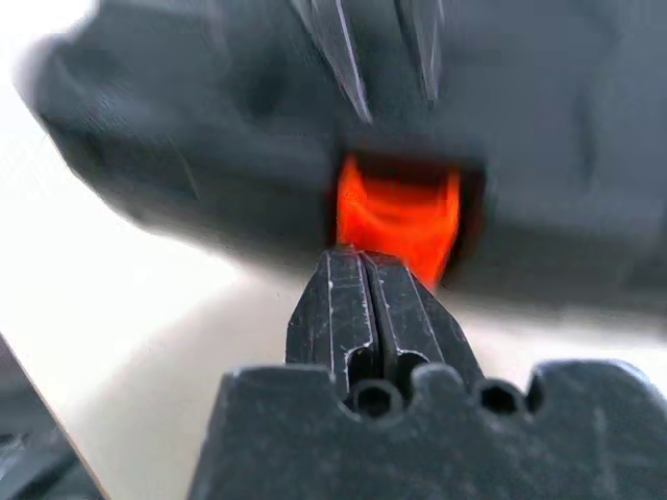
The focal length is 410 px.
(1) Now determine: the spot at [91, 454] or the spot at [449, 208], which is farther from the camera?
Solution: The spot at [91, 454].
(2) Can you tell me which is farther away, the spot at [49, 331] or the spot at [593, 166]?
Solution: The spot at [49, 331].
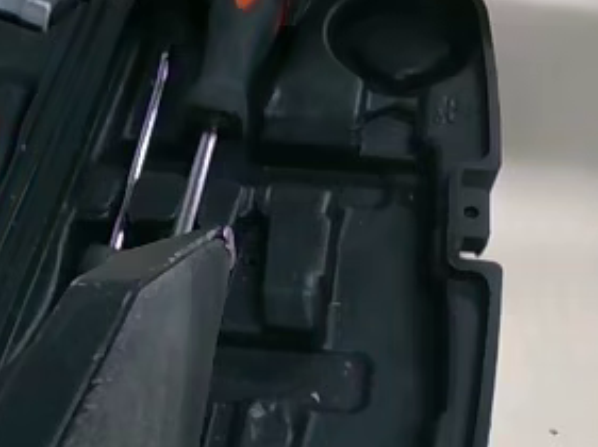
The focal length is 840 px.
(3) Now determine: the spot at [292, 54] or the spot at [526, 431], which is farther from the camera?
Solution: The spot at [292, 54].
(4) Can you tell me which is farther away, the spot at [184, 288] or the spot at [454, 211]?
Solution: The spot at [454, 211].
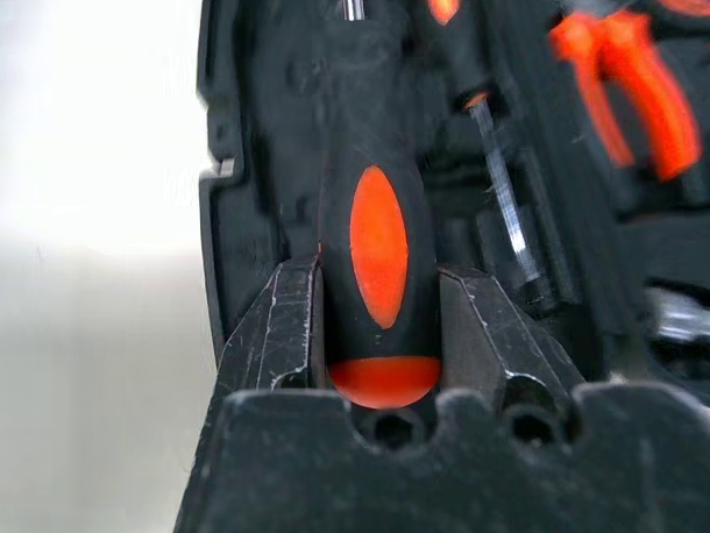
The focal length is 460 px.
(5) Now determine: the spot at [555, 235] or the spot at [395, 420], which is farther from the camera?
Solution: The spot at [555, 235].
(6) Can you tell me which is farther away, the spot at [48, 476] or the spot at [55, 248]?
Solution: The spot at [55, 248].
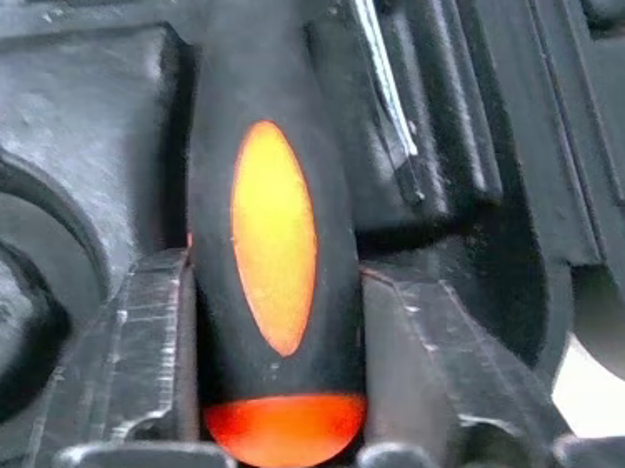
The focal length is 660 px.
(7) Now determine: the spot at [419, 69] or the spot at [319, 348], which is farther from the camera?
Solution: The spot at [419, 69].
